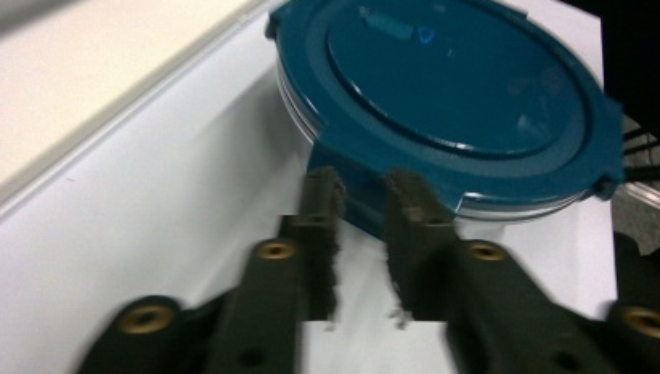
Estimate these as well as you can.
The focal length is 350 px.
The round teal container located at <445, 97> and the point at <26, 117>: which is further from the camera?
The point at <26, 117>.
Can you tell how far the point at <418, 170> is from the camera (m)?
Somewhere near 0.098 meters.
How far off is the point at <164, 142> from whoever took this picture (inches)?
7.2 inches from the camera.
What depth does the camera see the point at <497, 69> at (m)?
About 0.150 meters from the camera.
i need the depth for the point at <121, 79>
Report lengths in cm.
Maybe 18.5 centimeters.
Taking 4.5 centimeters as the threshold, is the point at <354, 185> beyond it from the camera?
Yep.
